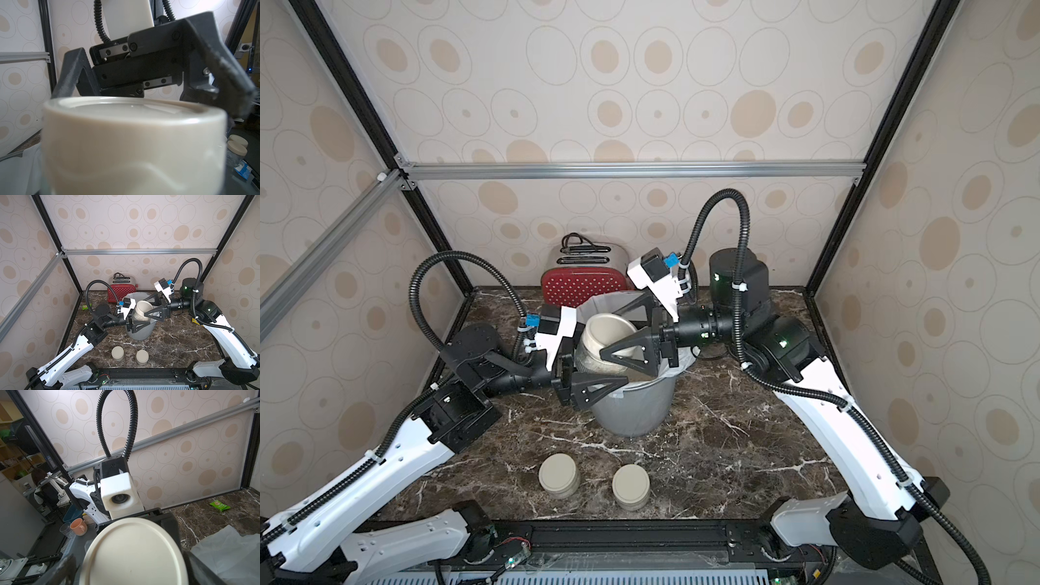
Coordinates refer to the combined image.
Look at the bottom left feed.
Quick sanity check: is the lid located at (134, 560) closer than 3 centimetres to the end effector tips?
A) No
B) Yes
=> B) Yes
